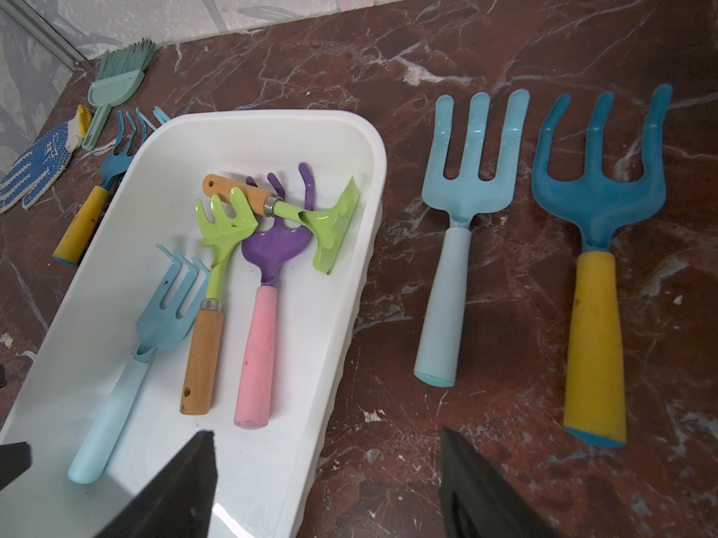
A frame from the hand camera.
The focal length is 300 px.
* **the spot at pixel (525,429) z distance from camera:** 0.197 m.
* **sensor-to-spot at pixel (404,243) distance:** 0.254 m.
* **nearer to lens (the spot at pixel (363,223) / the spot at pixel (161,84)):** The spot at pixel (363,223).
